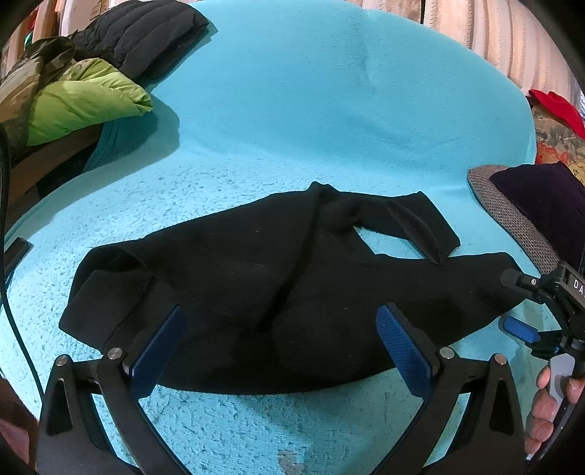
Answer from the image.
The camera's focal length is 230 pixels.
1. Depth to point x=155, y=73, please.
38.9 cm.
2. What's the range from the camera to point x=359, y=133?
47.0 cm.
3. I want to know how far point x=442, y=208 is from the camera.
38.4 cm.
